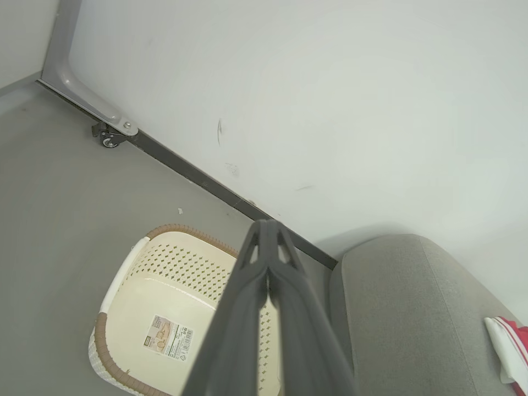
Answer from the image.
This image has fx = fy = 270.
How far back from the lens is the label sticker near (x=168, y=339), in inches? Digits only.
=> 18.4
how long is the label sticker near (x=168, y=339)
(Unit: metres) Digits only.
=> 0.079
